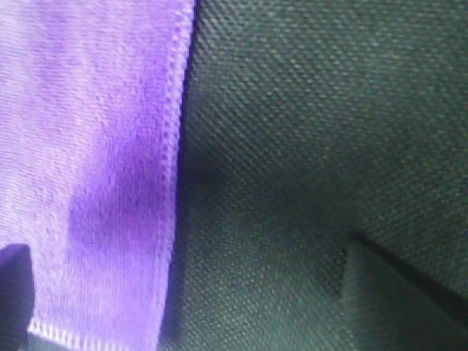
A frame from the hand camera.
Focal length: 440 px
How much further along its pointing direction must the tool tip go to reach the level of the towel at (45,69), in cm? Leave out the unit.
2.9
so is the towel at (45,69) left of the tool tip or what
yes
